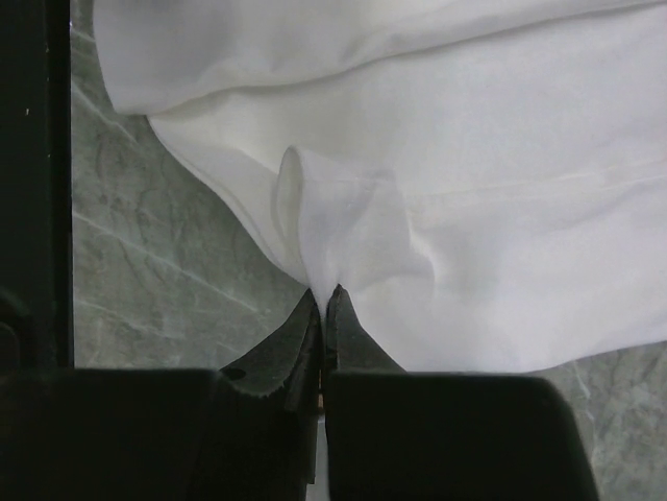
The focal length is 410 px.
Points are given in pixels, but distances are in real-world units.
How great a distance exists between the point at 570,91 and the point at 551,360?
125 mm

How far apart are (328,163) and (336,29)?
0.05 metres

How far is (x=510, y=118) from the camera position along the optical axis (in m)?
0.18

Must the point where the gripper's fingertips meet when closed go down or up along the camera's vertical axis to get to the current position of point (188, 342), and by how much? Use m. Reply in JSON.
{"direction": "down", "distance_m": 0.027}

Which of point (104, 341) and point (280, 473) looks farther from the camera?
point (104, 341)

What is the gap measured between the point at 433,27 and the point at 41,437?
0.18 m

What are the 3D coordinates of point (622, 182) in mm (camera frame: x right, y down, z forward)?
(128, -30, 184)

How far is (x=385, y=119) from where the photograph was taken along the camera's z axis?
0.17 metres

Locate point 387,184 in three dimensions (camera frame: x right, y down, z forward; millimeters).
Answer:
(20, -27, 176)

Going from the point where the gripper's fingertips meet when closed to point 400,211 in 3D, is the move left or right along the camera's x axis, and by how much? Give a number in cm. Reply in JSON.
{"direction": "right", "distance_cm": 3.1}

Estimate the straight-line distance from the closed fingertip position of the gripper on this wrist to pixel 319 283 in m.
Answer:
0.008

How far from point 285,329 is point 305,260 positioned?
0.161 feet

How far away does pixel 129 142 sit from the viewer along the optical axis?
0.571 ft

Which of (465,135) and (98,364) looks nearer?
(465,135)

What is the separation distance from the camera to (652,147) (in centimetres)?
18.3

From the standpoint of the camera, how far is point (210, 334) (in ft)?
0.65

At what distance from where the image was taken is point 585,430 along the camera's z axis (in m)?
0.22

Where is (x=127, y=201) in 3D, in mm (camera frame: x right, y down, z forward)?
(-95, -21, 180)

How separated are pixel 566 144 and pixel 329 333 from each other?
146mm

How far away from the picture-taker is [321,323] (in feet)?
0.36

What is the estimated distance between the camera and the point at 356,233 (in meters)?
0.17

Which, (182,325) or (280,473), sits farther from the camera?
(182,325)

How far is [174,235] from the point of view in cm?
18.5

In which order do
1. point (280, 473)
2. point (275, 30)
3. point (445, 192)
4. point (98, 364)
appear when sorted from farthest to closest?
point (98, 364) > point (445, 192) > point (275, 30) > point (280, 473)

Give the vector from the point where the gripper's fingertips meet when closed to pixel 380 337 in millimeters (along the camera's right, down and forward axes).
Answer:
(24, 23, 43)

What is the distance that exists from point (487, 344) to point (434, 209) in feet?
0.23

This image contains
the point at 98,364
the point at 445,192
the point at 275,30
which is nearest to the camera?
the point at 275,30
